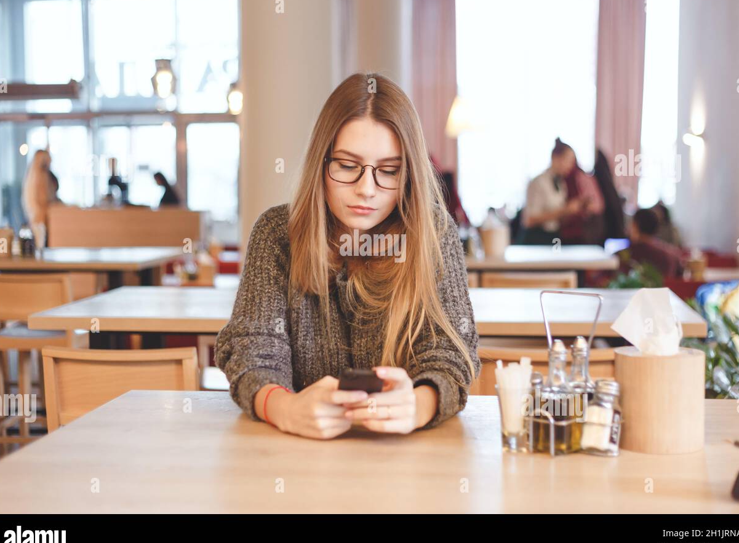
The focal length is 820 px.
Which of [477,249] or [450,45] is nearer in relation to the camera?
[477,249]

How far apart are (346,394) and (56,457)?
39 centimetres

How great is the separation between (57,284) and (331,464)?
2.69m

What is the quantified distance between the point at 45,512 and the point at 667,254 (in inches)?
176

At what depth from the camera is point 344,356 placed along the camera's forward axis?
1487mm

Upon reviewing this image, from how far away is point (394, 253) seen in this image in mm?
1465

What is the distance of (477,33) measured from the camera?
1090 centimetres

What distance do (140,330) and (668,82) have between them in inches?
346

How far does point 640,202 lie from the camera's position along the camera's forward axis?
10.2 meters

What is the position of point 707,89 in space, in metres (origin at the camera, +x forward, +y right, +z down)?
(7.44, 3.05, -1.64)

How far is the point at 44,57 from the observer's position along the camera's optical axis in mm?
11108

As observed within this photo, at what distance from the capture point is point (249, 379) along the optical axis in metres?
1.29

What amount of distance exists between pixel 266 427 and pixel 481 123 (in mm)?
7039

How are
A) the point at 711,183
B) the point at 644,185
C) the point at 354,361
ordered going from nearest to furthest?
the point at 354,361
the point at 711,183
the point at 644,185

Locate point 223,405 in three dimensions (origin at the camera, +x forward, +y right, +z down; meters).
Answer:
(1.37, -0.24, 0.22)

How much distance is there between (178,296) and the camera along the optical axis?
287 centimetres

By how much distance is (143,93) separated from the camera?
10.9 m

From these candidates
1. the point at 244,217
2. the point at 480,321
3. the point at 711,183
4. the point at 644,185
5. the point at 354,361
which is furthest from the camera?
the point at 644,185

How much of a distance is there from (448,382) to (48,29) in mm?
11281

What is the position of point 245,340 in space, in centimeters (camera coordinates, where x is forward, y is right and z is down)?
(138, -21, 11)

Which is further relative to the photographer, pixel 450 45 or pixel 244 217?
pixel 450 45

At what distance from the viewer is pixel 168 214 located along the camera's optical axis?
6.88 metres

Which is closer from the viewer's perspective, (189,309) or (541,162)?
(189,309)
